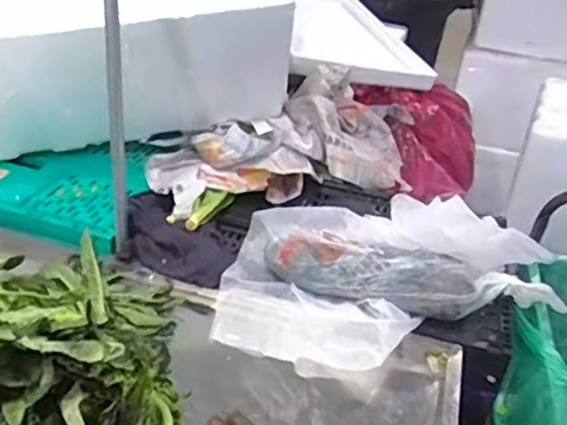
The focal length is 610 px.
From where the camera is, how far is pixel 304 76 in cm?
140.6

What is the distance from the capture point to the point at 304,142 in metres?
1.194

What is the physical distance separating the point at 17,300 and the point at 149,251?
30.1 cm

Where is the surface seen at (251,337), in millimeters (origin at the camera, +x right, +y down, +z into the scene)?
(-44, 174, 848)

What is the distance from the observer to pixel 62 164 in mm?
1141

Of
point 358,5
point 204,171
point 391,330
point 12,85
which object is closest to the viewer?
point 391,330

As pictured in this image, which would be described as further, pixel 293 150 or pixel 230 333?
pixel 293 150

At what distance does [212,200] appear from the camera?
3.448ft

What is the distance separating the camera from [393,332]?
84.8cm

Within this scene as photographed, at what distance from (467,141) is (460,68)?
85.8 cm

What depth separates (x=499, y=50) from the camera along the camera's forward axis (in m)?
2.189

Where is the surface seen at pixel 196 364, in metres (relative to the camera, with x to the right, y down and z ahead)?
(-0.115, 0.203, 0.812)

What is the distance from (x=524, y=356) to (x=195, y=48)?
0.696 metres

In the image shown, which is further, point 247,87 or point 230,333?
point 247,87

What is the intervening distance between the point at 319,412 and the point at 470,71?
1.910 m

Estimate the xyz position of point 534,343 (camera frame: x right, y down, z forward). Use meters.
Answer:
(0.353, 0.184, 0.855)

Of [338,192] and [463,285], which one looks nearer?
[463,285]

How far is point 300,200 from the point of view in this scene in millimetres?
1190

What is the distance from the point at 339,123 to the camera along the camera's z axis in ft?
4.256

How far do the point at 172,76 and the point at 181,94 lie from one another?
5.3cm

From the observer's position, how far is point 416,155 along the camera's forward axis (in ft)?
4.560

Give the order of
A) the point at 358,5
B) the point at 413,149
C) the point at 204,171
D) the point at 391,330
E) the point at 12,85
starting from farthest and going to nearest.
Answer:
1. the point at 358,5
2. the point at 413,149
3. the point at 204,171
4. the point at 12,85
5. the point at 391,330

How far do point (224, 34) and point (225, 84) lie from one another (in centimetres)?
12.0
